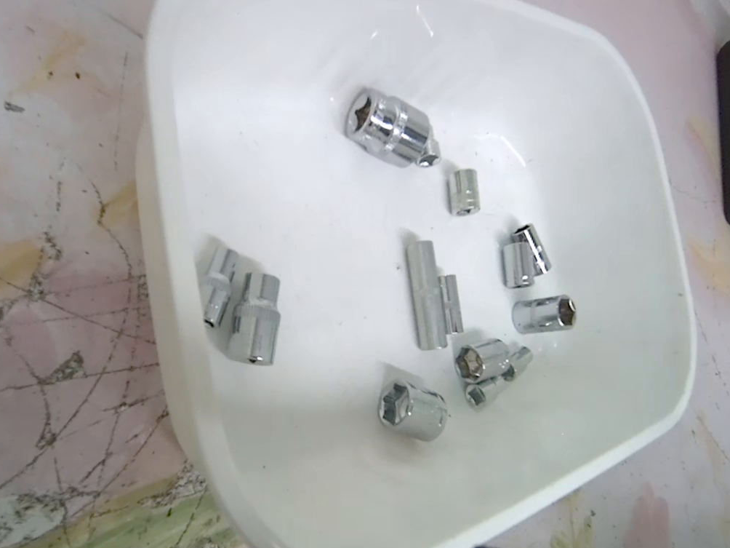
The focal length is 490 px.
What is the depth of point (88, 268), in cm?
15.8
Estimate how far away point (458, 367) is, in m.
0.230
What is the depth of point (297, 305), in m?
0.191
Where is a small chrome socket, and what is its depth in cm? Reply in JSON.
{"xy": [387, 124], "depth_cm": 20.7}
